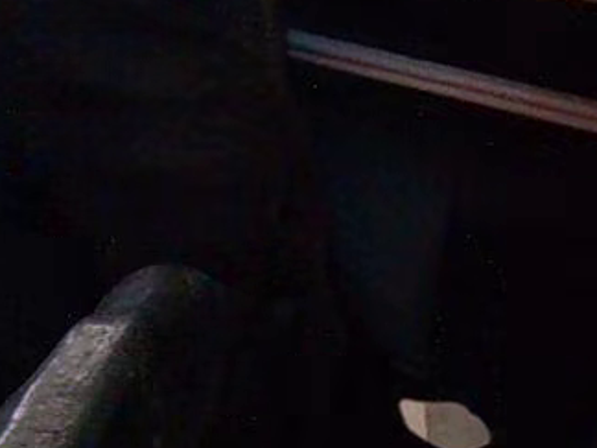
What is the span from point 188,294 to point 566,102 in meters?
0.121

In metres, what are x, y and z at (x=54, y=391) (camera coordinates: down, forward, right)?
(0.015, 0.070, -0.022)

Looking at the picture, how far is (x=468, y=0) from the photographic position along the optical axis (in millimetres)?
176

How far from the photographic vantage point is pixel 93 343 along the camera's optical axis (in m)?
0.076

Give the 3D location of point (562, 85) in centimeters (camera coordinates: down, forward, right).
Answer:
(-3.3, 17.5, 6.3)

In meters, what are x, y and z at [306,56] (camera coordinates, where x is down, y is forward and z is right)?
(-0.044, 0.202, 0.003)

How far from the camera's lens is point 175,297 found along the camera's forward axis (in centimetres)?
8.7

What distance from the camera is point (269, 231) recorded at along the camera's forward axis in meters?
0.199

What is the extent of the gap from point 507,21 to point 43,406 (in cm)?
14.2

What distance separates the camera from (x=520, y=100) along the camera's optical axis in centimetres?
18.2

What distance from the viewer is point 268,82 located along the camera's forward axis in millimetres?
170

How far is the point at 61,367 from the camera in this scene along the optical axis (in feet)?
0.239

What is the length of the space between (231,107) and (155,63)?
0.019m

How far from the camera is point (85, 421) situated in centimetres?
6.7

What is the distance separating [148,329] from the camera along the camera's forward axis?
79 mm
